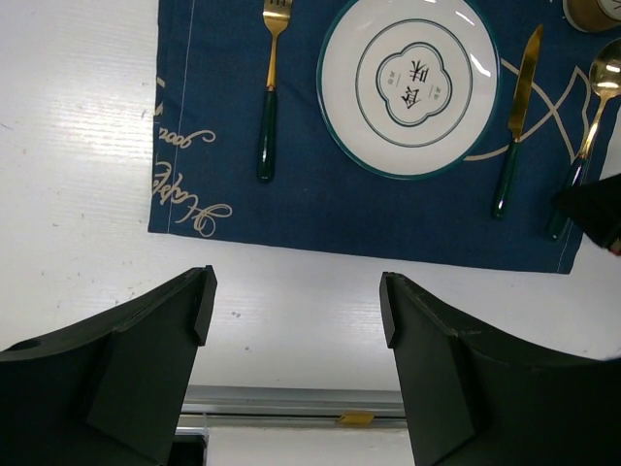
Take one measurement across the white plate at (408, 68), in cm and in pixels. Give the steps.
Actual span: about 18.0 cm
Opposite edges: (318, 89), (497, 89)
Apparent span = 497 - 318 = 179 px
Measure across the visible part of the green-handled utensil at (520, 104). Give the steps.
Actual span: about 19.0 cm
Opposite edges: (497, 218), (535, 31)
Apparent span = sqrt((535 - 497)^2 + (218 - 31)^2) = 191 px
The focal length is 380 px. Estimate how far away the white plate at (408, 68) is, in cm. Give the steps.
Distance = focal length * actual span / apparent span = 380 * 18.0 / 179 = 38.2 cm
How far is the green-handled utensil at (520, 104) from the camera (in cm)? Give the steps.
Distance = focal length * actual span / apparent span = 380 * 19.0 / 191 = 37.8 cm
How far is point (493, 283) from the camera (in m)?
0.428
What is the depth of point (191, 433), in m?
0.410
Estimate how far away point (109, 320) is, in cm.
9.3
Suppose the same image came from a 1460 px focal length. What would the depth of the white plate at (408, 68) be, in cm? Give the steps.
Distance = focal length * actual span / apparent span = 1460 * 18.0 / 179 = 146.8 cm
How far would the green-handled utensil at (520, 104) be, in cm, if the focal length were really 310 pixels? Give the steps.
Distance = focal length * actual span / apparent span = 310 * 19.0 / 191 = 30.8 cm
